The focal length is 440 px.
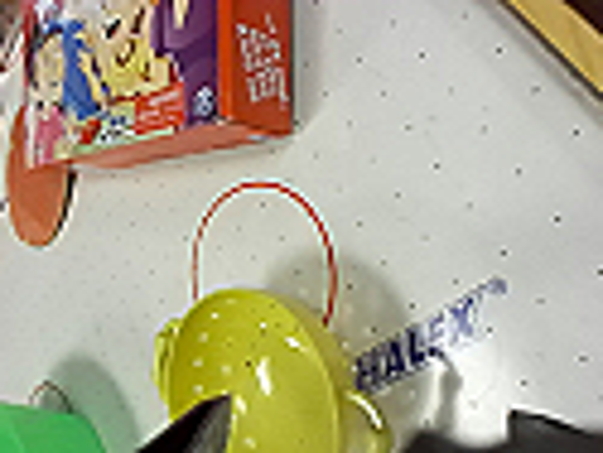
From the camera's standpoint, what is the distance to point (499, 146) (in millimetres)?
196

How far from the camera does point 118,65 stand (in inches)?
11.50

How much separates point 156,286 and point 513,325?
27.1 centimetres

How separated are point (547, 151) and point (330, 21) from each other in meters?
0.142

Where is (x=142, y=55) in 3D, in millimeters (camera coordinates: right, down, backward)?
(-100, -108, -275)

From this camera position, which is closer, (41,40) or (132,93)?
(132,93)

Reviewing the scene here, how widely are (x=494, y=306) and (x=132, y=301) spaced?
0.299 m

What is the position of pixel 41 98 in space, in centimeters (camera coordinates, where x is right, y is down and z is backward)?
(-22.2, -11.0, -37.2)

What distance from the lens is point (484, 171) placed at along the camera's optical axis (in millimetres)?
200

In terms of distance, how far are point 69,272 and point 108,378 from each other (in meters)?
0.121

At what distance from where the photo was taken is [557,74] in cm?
18.1

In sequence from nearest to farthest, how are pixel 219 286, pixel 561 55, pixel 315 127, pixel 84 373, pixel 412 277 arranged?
pixel 561 55
pixel 412 277
pixel 315 127
pixel 219 286
pixel 84 373

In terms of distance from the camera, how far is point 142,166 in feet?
1.221

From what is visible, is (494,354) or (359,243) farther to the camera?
(359,243)

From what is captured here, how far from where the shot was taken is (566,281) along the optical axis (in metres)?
0.179

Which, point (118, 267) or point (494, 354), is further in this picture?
point (118, 267)

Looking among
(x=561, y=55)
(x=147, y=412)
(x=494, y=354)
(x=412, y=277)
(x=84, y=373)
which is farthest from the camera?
(x=84, y=373)

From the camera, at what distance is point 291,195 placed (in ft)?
0.886

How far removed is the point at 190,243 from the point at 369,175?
159 mm

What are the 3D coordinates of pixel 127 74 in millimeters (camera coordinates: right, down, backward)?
(-114, -100, -286)

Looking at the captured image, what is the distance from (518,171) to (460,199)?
0.091 feet

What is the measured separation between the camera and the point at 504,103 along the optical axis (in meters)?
0.194

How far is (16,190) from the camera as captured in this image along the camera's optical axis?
52.0cm
